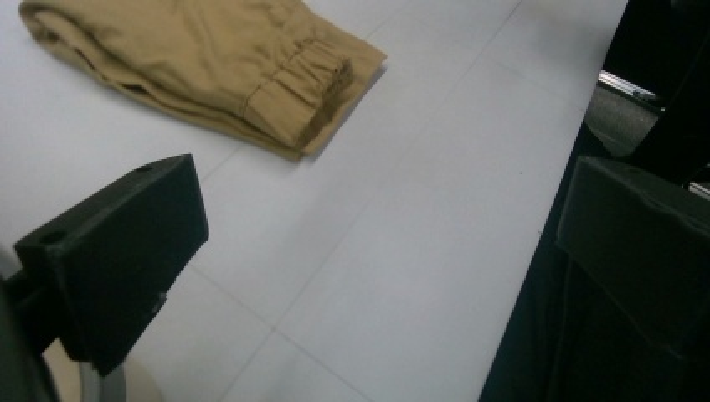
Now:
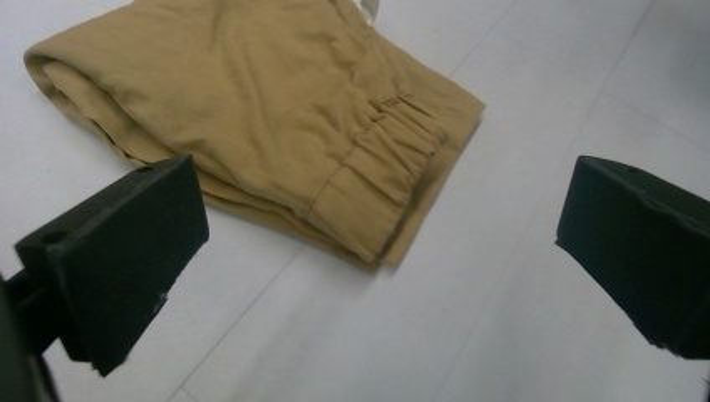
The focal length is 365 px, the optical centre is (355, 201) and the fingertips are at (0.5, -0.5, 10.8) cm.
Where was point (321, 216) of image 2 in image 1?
[254, 109]
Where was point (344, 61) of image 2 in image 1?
[277, 21]
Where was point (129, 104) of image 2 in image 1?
[107, 39]
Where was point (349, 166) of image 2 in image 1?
[276, 80]
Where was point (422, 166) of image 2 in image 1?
[329, 79]
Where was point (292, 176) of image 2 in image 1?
[232, 83]
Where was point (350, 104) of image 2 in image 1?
[279, 43]
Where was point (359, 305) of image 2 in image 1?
[285, 182]
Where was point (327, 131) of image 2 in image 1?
[261, 60]
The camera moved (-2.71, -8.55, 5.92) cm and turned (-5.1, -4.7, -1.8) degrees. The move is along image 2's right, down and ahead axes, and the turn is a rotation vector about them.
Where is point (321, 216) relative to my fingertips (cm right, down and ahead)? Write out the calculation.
Same point in image 1: (254, 109)
Lens distortion: small
With the camera's turn undone = (254, 109) rotated by (5.1, 4.7, 1.8) degrees = (287, 73)
Parallax in y = 73 - 216 = -143 px
Pixels from centre = 73 - 201 = -128 px
Depth = (focal length · move down - pixels from centre · move ahead) / parallax = (365 · (-8.55) - (-128) · 5.92) / (-143) = (-3120.75 - (-757.76)) / (-143) = -2362.99 / (-143) = 16.5 cm
Right of the camera = (x - centre x) · depth / focal length = (321 - 355) · 16.5 / 365 = -1.5 cm
Down from the camera = (y - centre y) · depth / focal length = (216 - 201) · 16.5 / 365 = 0.7 cm
From the fingertips = (right, down, depth) - fingertips = (-1.5, 0.7, 16.5) - (0.5, -0.5, 10.8) = (-2.0, 1.2, 5.7) cm
Between the fingers? no
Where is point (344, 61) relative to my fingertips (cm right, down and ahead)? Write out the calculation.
Same point in image 1: (277, 21)
Lens distortion: small
With the camera's turn undone = (277, 21) rotated by (5.1, 4.7, 1.8) degrees = (311, -21)
Parallax in y = -21 - 61 = -82 px
Pixels from centre = -21 - 201 = -222 px
Depth = (focal length · move down - pixels from centre · move ahead) / parallax = (365 · (-8.55) - (-222) · 5.92) / (-82) = (-3120.75 - (-1314.24)) / (-82) = -1806.51 / (-82) = 22.0 cm
Right of the camera = (x - centre x) · depth / focal length = (344 - 355) · 22.0 / 365 = -0.7 cm
Down from the camera = (y - centre y) · depth / focal length = (61 - 201) · 22.0 / 365 = -8.4 cm
From the fingertips = (right, down, depth) - fingertips = (-0.7, -8.4, 22.0) - (0.5, -0.5, 10.8) = (-1.2, -7.9, 11.2) cm
Between the fingers? no
